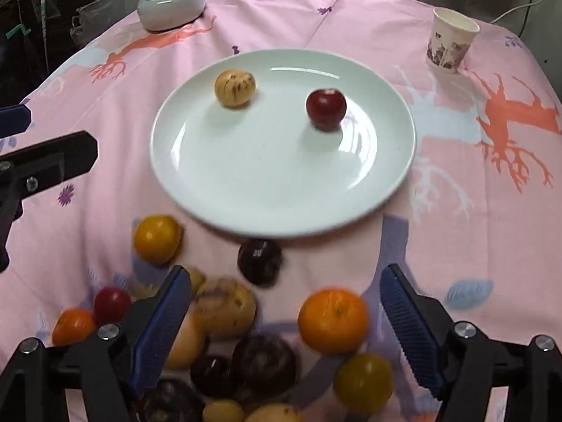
If we cropped this photo down to only its left half, would the white lidded jar located at (172, 4) still be in it?
=> Yes.
If the yellow purple-streaked fruit located at (235, 88) is tapped gently on its right side as the camera sees it, so it shifts a bit, are the orange located at (332, 318) and the yellow purple-streaked fruit located at (235, 88) closer together or further apart afterwards?
=> Further apart.
A speaker who always confuses left and right asks for 'the left one' of the dark red plum located at (326, 108) and the paper cup located at (448, 44) in this picture. Which do they actually want, the paper cup located at (448, 44) or the dark red plum located at (326, 108)?
=> The paper cup.
Would a gripper moving from the paper cup located at (448, 44) to the white lidded jar located at (172, 4) need to go leftward in the frame?
=> Yes.
If both were the same real size, which would look bigger in the photo: the orange located at (332, 318) or the dark red plum located at (326, 108)?
=> The orange.
If this photo were converted to a disparity image with closer points shown lighter, which would be lighter, the dark red plum located at (326, 108) or the orange located at (332, 318)?
=> The orange.
